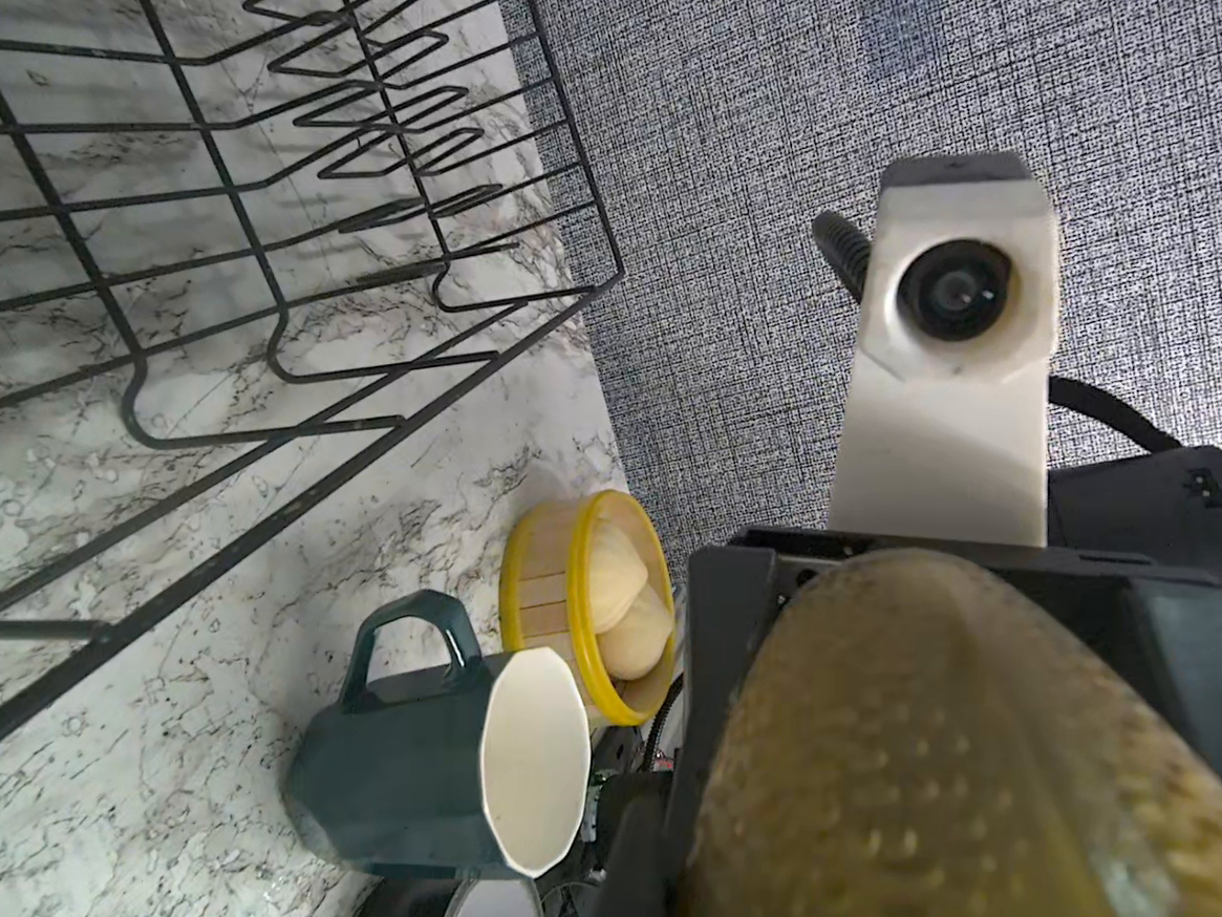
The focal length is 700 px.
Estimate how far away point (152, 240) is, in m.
0.299
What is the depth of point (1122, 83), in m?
0.603
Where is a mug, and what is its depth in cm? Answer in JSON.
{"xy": [436, 777], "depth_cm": 26.6}
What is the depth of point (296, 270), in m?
0.370
